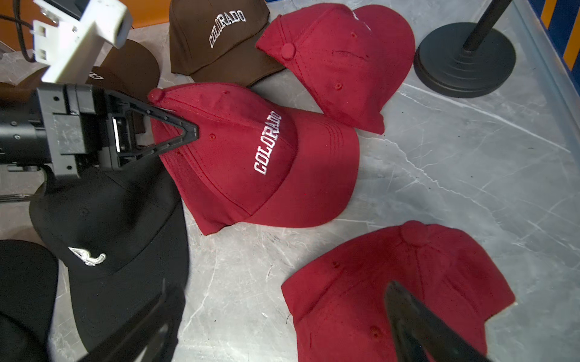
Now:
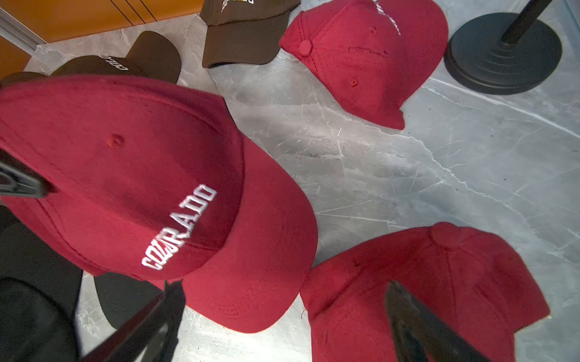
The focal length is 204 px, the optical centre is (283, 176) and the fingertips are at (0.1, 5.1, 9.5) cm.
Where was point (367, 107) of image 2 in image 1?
[351, 111]
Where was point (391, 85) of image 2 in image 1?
[373, 89]
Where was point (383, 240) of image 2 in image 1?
[359, 241]
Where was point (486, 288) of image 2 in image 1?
[456, 281]
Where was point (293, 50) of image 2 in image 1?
[274, 54]
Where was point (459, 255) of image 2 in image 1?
[427, 251]
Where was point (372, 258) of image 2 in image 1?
[350, 258]
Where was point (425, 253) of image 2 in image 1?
[397, 251]
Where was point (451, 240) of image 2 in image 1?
[419, 238]
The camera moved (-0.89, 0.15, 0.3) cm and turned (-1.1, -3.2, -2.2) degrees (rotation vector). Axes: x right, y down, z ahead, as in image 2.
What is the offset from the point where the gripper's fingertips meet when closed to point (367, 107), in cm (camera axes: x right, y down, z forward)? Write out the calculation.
Same point in image 1: (351, 111)
Lens distortion: small
Corrected for the turn = (351, 111) rotated by (1.1, 3.2, 2.2) degrees = (367, 108)
Disparity in y = 108 - 107 = 1 px, too small to triangulate
Depth ~ 23.3 cm
Right of the camera ~ 9.6 cm
Down from the camera ~ -7.4 cm
From the fingertips = (right, down, depth) - fingertips = (9.6, -7.4, 23.3) - (0.1, 5.1, 9.5) = (9.5, -12.5, 13.8) cm
Between the fingers? no
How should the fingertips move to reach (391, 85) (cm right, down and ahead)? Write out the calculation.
Same point in image 1: (373, 89)
Lens distortion: small
Corrected for the turn = (373, 89) rotated by (1.1, 3.2, 2.2) degrees = (391, 86)
Disparity in y = 86 - 85 = 1 px, too small to triangulate
Depth ~ 22.1 cm
Right of the camera ~ 11.8 cm
Down from the camera ~ -9.2 cm
From the fingertips = (right, down, depth) - fingertips = (11.8, -9.2, 22.1) - (0.1, 5.1, 9.5) = (11.7, -14.3, 12.6) cm
Between the fingers? no
